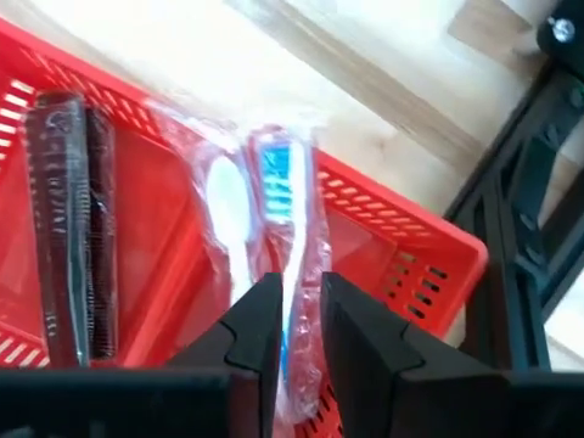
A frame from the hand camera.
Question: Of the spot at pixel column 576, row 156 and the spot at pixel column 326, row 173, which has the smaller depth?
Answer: the spot at pixel column 326, row 173

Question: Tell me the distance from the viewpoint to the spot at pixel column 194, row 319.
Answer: approximately 8.1 inches

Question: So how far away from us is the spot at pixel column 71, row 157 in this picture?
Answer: approximately 6.4 inches

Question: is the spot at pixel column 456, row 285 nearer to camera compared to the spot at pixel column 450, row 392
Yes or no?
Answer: no

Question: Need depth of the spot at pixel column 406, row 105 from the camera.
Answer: approximately 8.4 inches

